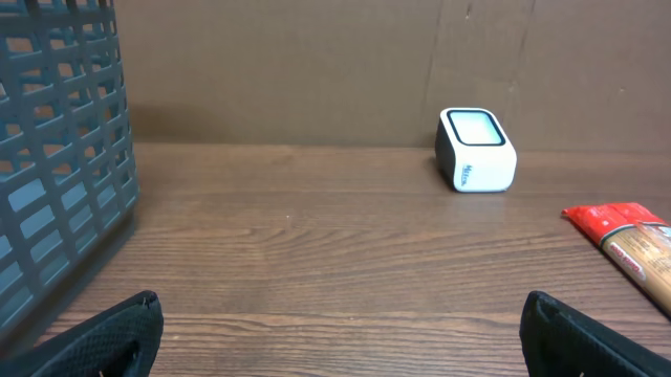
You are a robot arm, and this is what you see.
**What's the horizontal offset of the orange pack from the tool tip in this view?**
12.4in right.

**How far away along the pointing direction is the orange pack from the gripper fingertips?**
9.2in.

